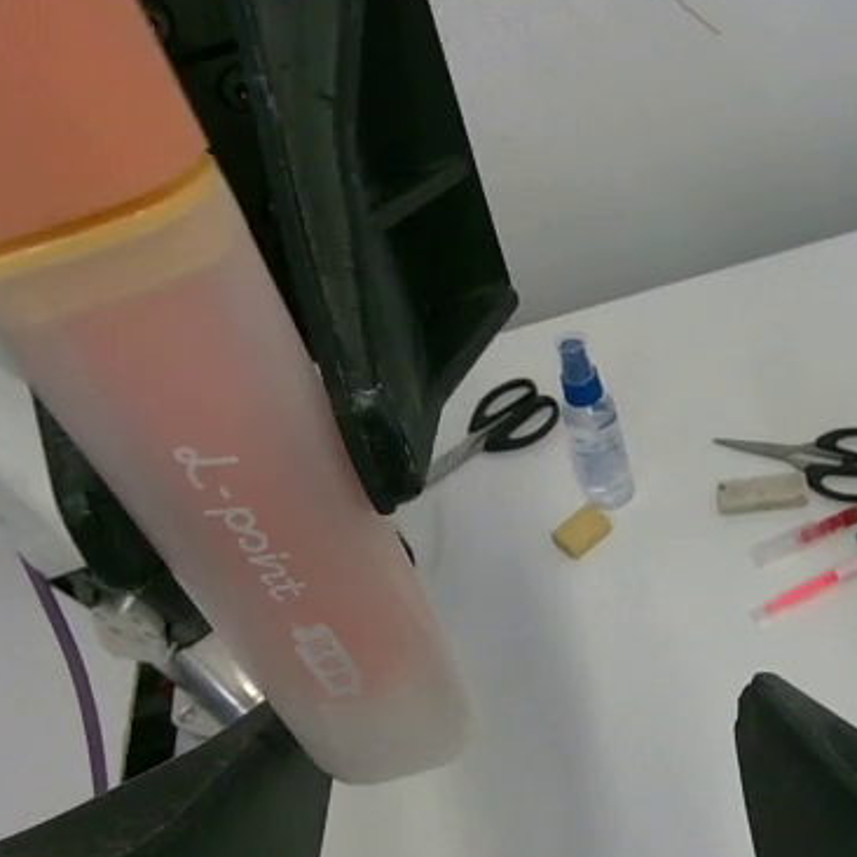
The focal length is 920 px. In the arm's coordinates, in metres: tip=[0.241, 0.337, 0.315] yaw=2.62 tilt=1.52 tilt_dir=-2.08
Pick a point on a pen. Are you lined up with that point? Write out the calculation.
Pen: pixel (780, 546)
Spot straight below the gripper: (537, 699)
Gap right in the picture ~ 0.074 m
Gap up in the picture ~ 0.273 m
Picture right, in the arm's axes = (cos(yaw), sin(yaw)) = (cos(2.62), sin(2.62)) = (-0.867, 0.498)
Picture up, in the arm's axes = (-sin(yaw), cos(yaw)) = (-0.498, -0.867)
Move = gap right * picture right + gap up * picture up = 0.074 * (-0.867, 0.498) + 0.273 * (-0.498, -0.867) = (-0.200, -0.200) m
New position = tip + move = (0.241, 0.337) + (-0.200, -0.200) = (0.041, 0.137) m
Distance to move = sqrt((-0.200)**2 + (-0.200)**2) = 0.283 m
Lined up (within 0.02 m)? 0.283 >= 0.02, so no
